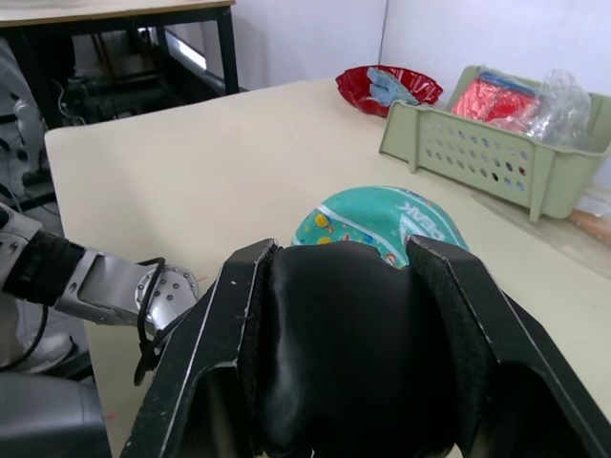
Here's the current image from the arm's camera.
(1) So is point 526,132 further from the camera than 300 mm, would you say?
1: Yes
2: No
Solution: 1: Yes
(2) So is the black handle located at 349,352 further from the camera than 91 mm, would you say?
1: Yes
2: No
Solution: 2: No
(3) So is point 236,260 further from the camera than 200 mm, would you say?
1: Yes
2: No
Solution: 2: No
